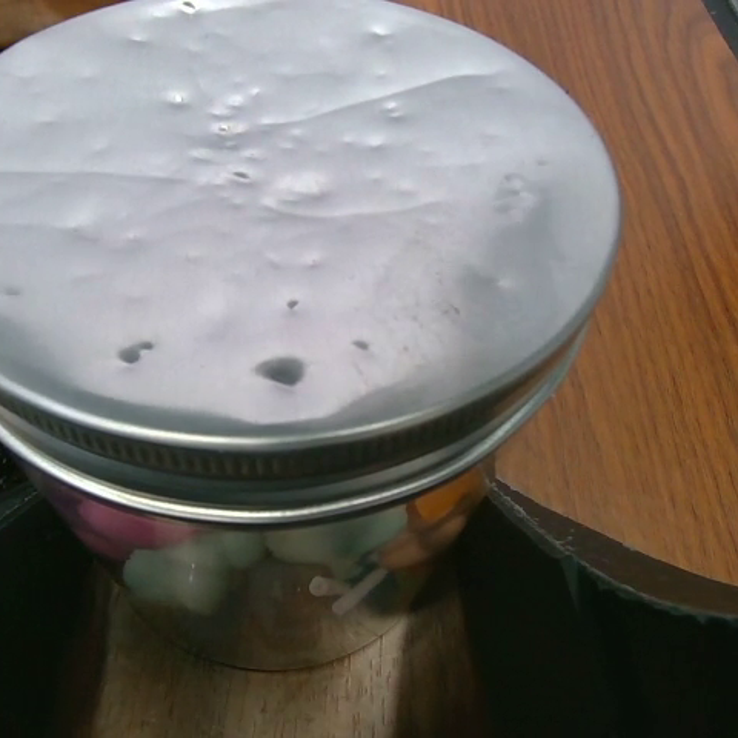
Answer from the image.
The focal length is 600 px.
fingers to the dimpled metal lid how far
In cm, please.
Distance from the fingertips to the dimpled metal lid: 9 cm.

